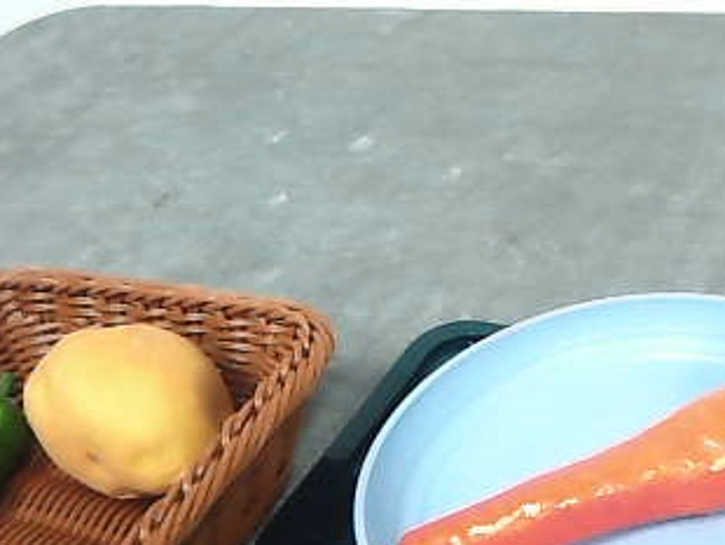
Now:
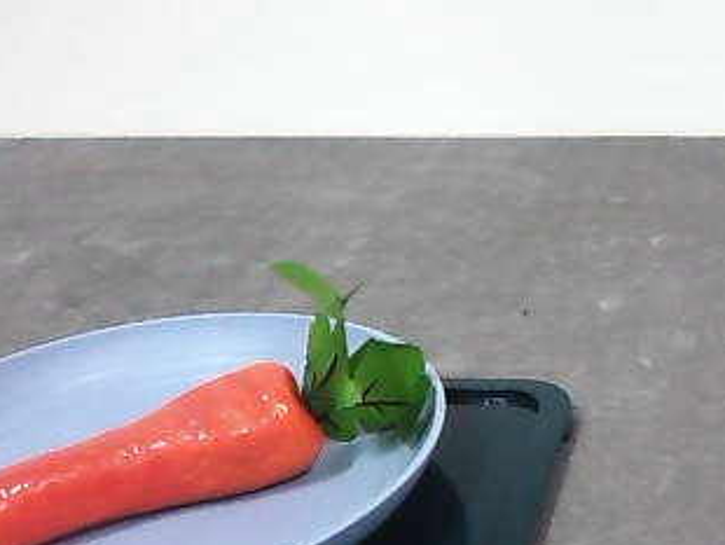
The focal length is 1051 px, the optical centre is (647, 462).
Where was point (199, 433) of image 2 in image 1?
[687, 462]
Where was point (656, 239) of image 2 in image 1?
out of view
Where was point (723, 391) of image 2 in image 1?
out of view
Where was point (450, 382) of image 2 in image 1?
out of view
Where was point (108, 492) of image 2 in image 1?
[609, 514]
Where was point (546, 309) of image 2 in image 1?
out of view
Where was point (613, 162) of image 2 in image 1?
out of view
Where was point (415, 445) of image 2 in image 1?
out of view
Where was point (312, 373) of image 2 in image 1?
out of view
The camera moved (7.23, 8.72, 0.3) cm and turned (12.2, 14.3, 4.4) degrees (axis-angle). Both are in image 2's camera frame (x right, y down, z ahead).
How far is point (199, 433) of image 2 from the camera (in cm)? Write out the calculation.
Same point in image 1: (687, 462)
Lens distortion: small
Without the rotation = (687, 462) rotated by (-12.2, -14.3, -4.4) degrees = (427, 700)
Disparity in y = 700 - 433 = 267 px
Pixels from centre = 700 - 462 = 238 px
Depth = (focal length * move down - pixels from centre * move ahead) / disparity = (1051 * 8.72 - 238 * 0.3) / 267 = (9164.72 - 71.4) / 267 = 9093.32 / 267 = 34.1 cm
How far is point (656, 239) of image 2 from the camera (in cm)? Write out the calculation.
Same point in image 1: out of view, so can't triangulate
Estimated depth ≈ 56.7 cm
